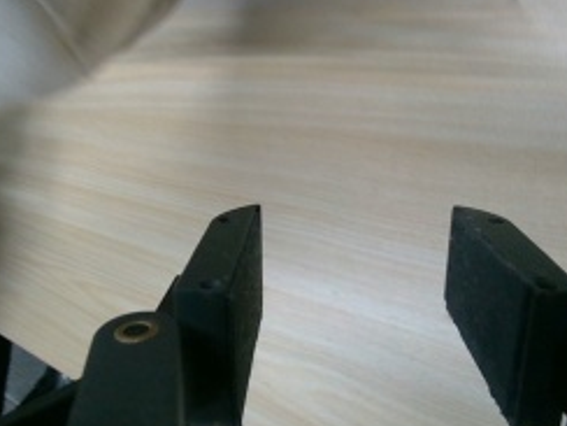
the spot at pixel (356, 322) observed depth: 230 mm
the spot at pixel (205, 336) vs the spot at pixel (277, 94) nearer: the spot at pixel (205, 336)
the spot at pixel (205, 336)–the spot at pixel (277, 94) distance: 199 mm
